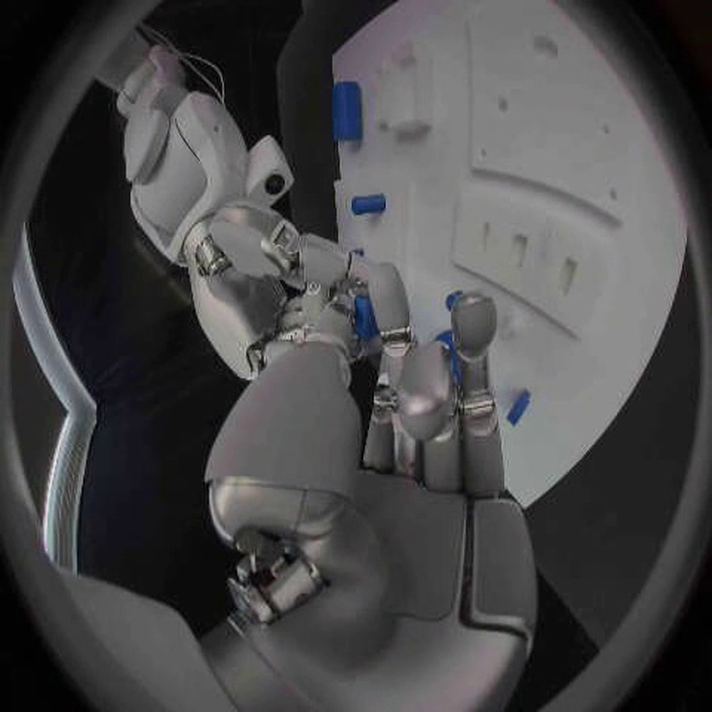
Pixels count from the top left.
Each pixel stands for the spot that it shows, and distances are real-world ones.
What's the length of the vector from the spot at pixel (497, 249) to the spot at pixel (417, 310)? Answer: Approximately 11.8 cm.
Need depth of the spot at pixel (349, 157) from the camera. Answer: Approximately 22.3 cm.
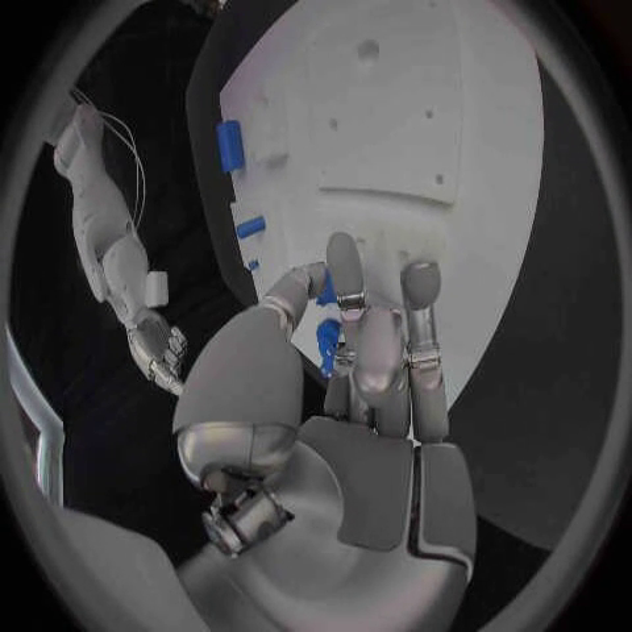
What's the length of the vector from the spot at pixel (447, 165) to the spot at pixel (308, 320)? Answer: Approximately 22.3 cm.
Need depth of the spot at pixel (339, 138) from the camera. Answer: Approximately 10.7 cm.
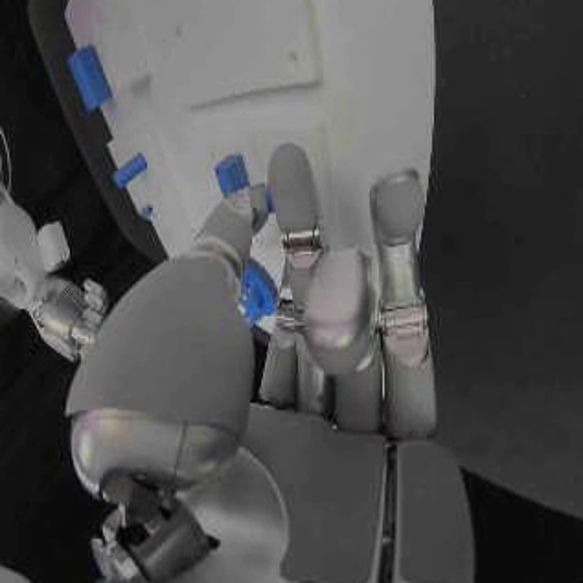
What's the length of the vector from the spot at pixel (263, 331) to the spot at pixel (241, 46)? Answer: Approximately 28.1 cm.
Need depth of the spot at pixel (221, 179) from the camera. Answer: Approximately 15.1 cm.
